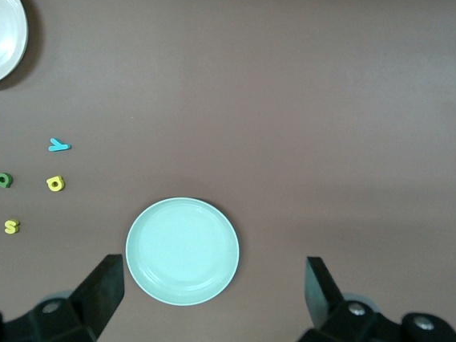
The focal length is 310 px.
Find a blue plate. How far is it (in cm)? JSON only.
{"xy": [183, 246], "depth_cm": 55.7}
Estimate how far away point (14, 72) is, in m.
0.534
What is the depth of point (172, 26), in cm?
52.3
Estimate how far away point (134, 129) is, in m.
0.542
